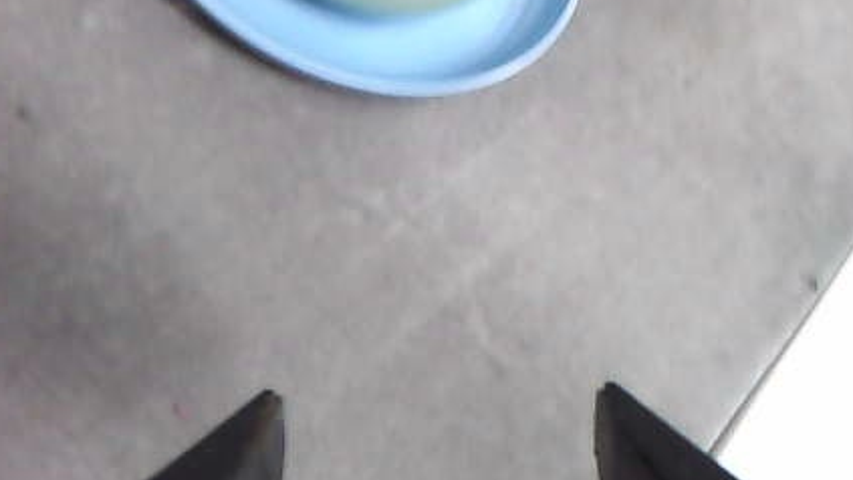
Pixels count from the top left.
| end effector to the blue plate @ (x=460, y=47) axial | 27 centimetres |
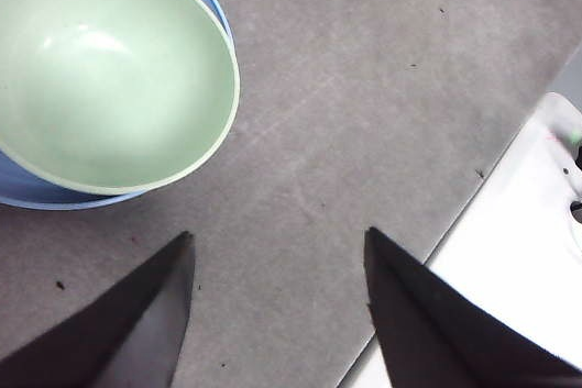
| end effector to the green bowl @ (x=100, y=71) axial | 17 centimetres |
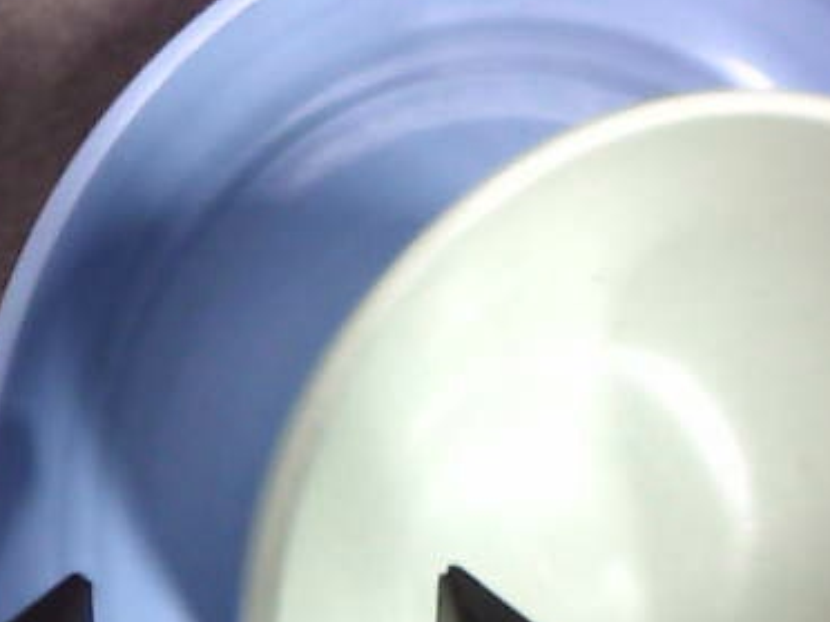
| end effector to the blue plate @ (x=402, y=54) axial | 7 centimetres |
